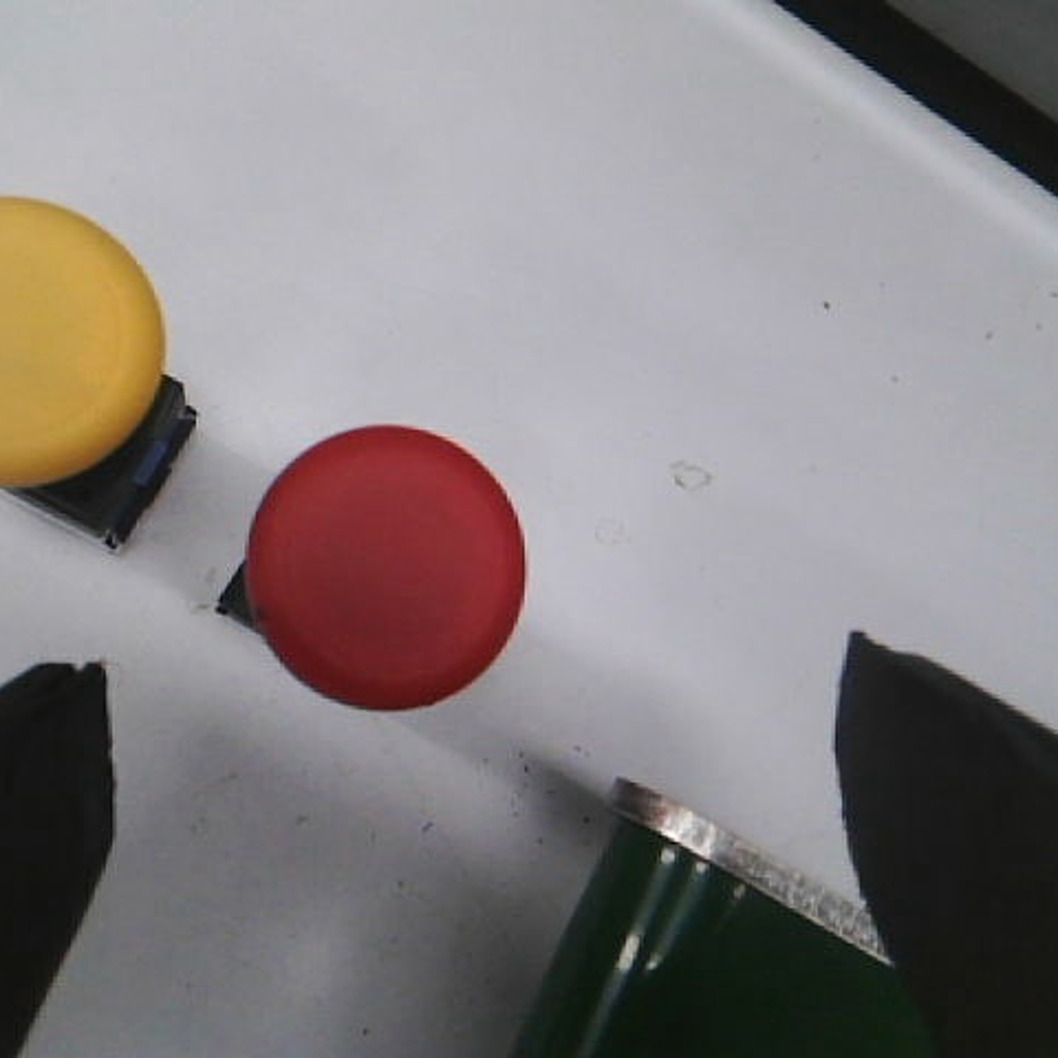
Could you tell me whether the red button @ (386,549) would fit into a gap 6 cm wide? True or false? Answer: True.
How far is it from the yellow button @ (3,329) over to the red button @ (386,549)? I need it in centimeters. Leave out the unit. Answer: 5.6
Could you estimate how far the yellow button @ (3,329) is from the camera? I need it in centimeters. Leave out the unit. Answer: 13.8
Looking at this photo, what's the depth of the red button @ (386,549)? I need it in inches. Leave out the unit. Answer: 5.7
